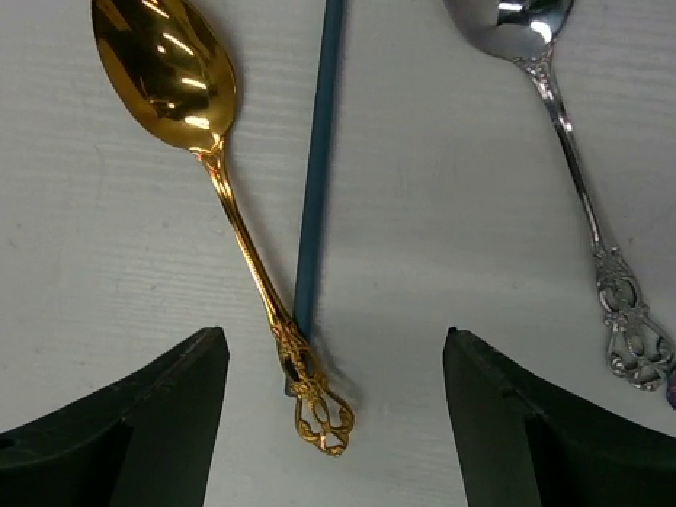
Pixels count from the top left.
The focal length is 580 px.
[request] Find the distance between pixel column 307, row 355 and the camera.
Options: 9.6 centimeters | 19.2 centimeters
[reply] 19.2 centimeters
[request] What's the camera's distance to the gold spoon located at column 163, row 54?
Options: 15.5 centimeters | 10.1 centimeters | 23.8 centimeters
[reply] 15.5 centimeters
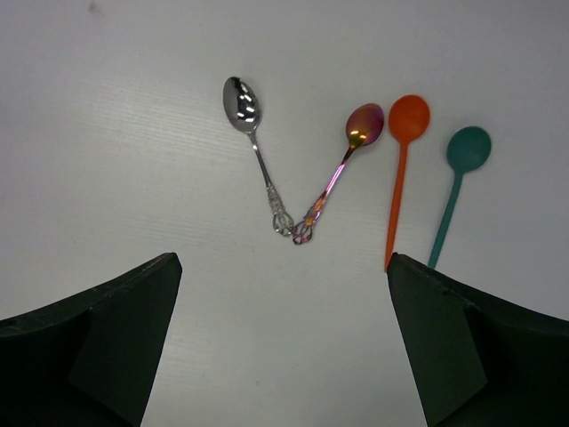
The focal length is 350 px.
[request] Find the distance between the teal spoon located at column 455, row 190 and the camera.
Options: 34.5 centimeters | 326.3 centimeters | 154.3 centimeters | 72.9 centimeters
[reply] 34.5 centimeters
[request] What's the camera's distance to the iridescent pink spoon located at column 338, row 173?
Options: 16.6 centimeters | 34.7 centimeters
[reply] 34.7 centimeters
